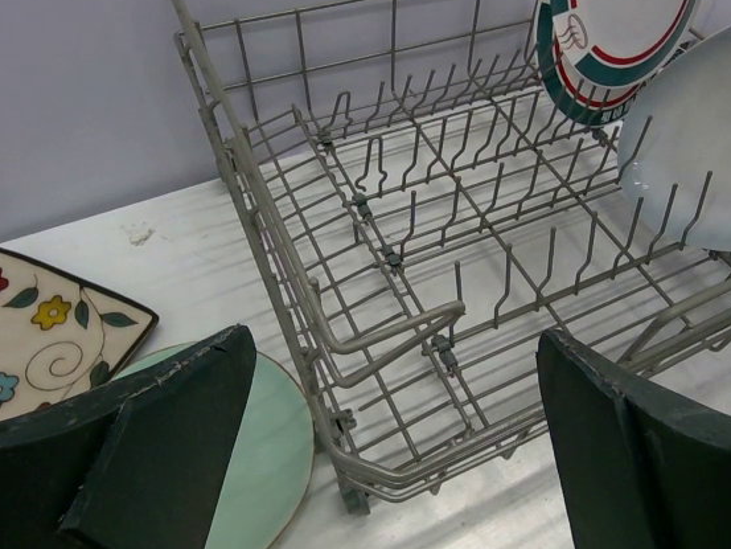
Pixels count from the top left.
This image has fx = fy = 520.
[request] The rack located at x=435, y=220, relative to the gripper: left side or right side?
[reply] right
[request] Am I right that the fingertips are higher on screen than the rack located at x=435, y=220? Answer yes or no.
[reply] no
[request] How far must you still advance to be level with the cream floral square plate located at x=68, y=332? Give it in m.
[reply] 0.178
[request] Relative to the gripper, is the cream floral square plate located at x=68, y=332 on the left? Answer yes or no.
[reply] yes
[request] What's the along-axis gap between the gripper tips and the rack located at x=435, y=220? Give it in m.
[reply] 0.329
